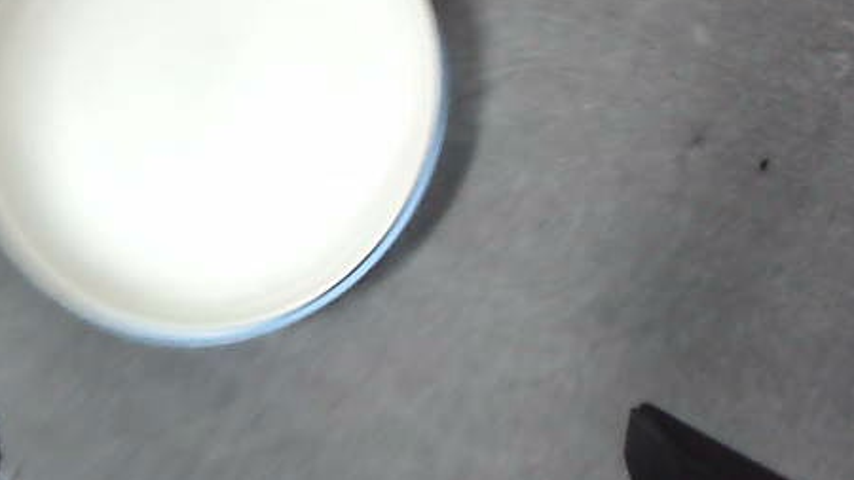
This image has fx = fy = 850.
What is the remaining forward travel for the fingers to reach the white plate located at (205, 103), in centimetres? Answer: 26.0
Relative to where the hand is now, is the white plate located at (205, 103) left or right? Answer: left
